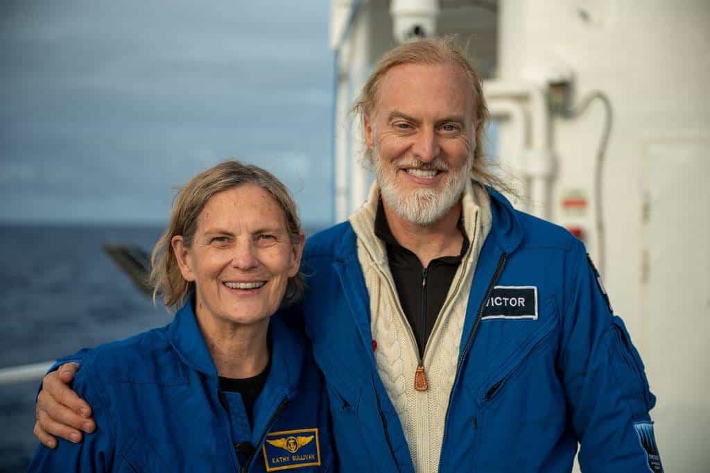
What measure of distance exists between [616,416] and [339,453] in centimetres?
82

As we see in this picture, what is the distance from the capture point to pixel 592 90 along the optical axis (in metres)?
4.67

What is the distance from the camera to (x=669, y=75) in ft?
14.9

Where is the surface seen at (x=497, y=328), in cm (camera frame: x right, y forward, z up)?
(42, 248, -27)

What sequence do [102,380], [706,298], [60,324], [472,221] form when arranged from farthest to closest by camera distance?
[60,324], [706,298], [472,221], [102,380]

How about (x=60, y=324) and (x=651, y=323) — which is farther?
(x=60, y=324)

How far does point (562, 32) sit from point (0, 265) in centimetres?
7582

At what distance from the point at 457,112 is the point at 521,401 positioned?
35.9 inches

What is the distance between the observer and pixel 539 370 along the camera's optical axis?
2445 mm

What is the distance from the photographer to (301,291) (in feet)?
8.75

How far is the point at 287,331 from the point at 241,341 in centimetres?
19

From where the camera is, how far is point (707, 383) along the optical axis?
4465mm

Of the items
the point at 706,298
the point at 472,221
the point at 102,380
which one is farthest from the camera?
the point at 706,298

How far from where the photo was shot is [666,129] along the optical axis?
455 centimetres

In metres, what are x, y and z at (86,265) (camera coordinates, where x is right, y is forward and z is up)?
(-22.58, 69.94, -2.48)

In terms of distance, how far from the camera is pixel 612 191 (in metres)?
4.63

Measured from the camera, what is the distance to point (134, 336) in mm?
2453

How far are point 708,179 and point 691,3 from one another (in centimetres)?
97

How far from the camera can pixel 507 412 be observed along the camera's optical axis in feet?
7.88

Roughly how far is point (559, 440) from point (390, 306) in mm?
651

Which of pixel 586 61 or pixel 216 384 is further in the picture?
pixel 586 61

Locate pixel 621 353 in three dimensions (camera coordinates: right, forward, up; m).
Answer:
(0.79, 2.45, -0.34)

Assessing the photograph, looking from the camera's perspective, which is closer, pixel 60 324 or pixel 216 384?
pixel 216 384
